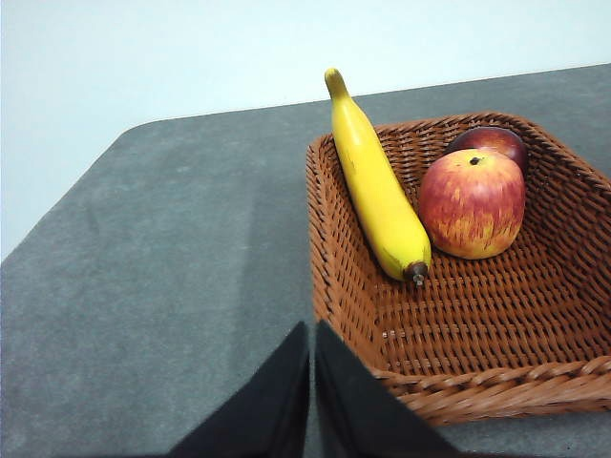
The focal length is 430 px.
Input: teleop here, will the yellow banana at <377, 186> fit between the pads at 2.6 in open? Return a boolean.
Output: True
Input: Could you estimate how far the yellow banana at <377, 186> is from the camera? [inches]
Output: 12.7 in.
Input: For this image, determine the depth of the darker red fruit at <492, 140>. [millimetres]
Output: 328 mm.
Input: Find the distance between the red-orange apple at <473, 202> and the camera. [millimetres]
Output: 277 mm.
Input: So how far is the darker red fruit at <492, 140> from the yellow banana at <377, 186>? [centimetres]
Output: 9.3 cm.
